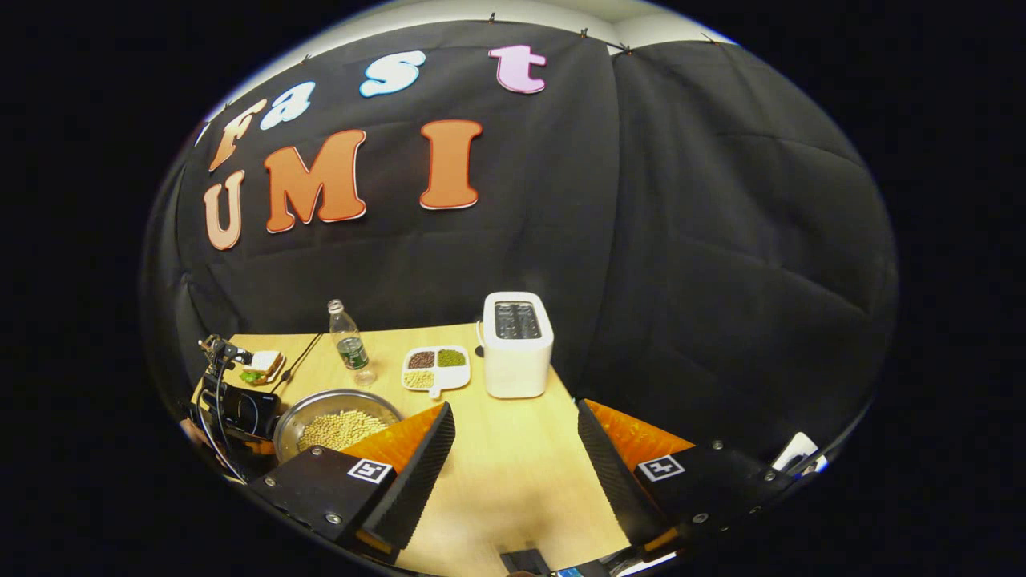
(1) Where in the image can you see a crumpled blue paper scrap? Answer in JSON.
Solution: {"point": null}
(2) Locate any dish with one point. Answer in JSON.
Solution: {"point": [438, 369]}
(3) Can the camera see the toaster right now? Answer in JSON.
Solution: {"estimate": true}
